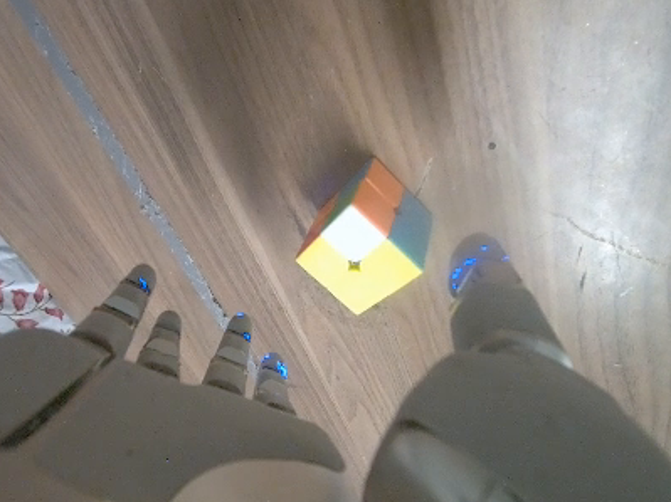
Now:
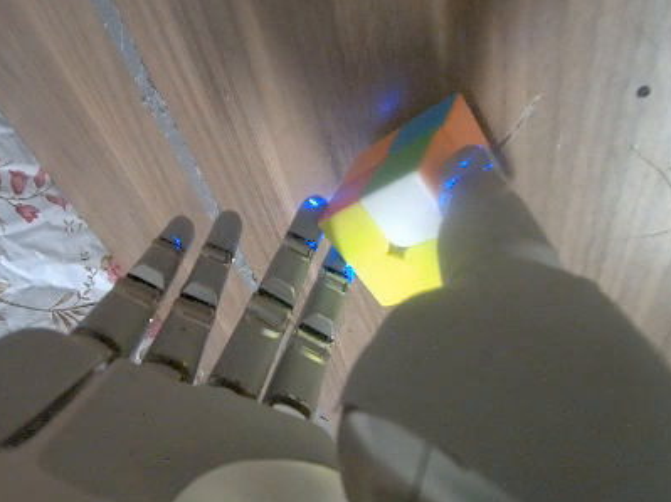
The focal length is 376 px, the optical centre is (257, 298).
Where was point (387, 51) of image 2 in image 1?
[325, 145]
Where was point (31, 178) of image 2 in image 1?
[30, 295]
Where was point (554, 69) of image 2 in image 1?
[435, 140]
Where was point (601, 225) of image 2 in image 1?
[500, 238]
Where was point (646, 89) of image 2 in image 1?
[493, 144]
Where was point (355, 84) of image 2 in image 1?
[307, 170]
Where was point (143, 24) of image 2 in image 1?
[142, 152]
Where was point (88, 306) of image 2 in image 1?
hidden
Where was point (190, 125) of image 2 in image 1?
[182, 221]
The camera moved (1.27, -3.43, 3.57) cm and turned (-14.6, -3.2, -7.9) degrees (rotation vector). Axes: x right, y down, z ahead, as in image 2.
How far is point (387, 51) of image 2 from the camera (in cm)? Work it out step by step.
Match in image 1: (325, 145)
Lens distortion: small, but non-square pixels can throw off triangulation
Depth by eye ≈ 15.2 cm
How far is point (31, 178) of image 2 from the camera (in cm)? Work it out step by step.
Match in image 1: (30, 295)
Lens distortion: small, but non-square pixels can throw off triangulation
Depth by eye ≈ 43.5 cm
